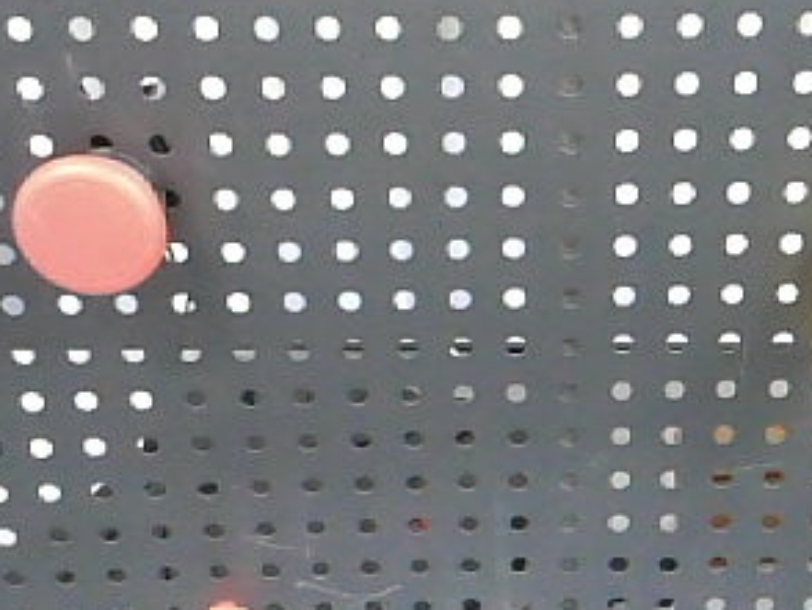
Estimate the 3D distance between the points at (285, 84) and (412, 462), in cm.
12.2
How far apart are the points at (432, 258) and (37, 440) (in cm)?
13.4
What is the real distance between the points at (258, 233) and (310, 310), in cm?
2.7
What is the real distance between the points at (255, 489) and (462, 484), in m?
0.064
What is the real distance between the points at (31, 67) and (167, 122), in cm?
3.7
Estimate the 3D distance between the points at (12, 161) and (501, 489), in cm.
17.0
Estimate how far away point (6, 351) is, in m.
0.396
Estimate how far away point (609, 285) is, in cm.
39.2
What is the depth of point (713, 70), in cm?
36.3
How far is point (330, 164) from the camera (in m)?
0.371
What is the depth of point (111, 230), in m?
0.353
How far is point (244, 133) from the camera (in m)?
0.367
